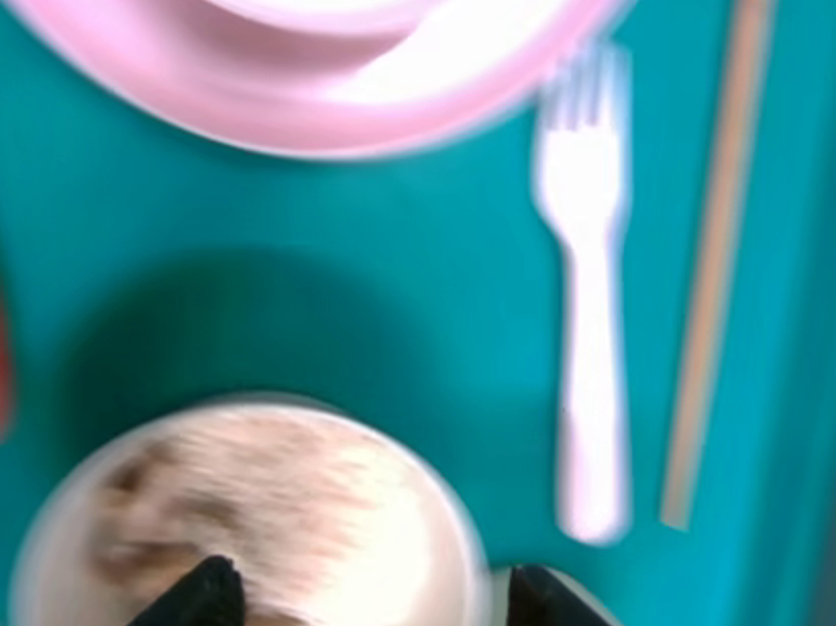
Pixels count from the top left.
Query: Looking at this image, is the teal tray @ (x=219, y=270) placed to the right or the left of the fork @ (x=582, y=147)?
(A) right (B) left
Result: B
Query: In the camera frame, which vertical direction should the end effector take to avoid the fork @ (x=582, y=147): down or up?
(A) up (B) down
Result: B
Query: Does the teal tray @ (x=219, y=270) need to move down or up in the image so that it reaches the fork @ (x=582, y=147)?
(A) up (B) down
Result: A
